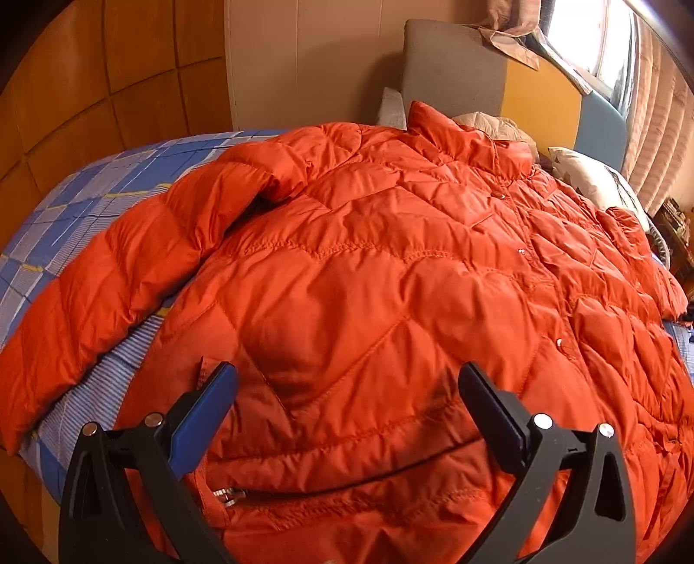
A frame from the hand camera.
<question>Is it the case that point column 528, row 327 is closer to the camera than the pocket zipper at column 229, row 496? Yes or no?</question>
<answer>No.</answer>
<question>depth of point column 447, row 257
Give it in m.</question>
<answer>0.16 m.</answer>
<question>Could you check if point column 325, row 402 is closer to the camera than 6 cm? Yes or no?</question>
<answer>No.</answer>
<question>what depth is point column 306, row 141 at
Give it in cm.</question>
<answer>25 cm.</answer>
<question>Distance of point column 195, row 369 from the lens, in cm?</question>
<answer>11 cm.</answer>
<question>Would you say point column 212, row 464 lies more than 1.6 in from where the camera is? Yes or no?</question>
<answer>Yes.</answer>
